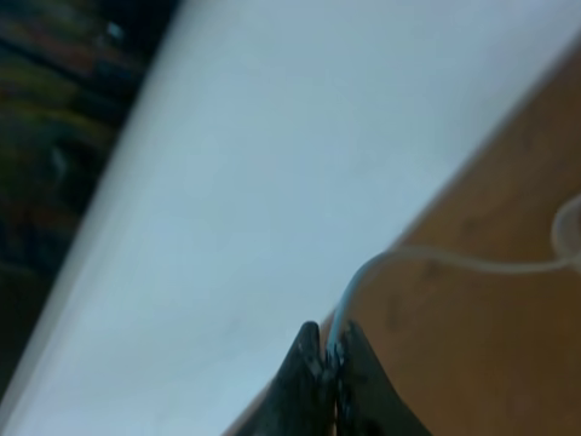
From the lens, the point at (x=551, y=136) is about 42.3cm away.
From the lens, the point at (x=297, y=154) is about 45.6cm away.
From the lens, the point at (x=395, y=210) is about 54.1cm away.
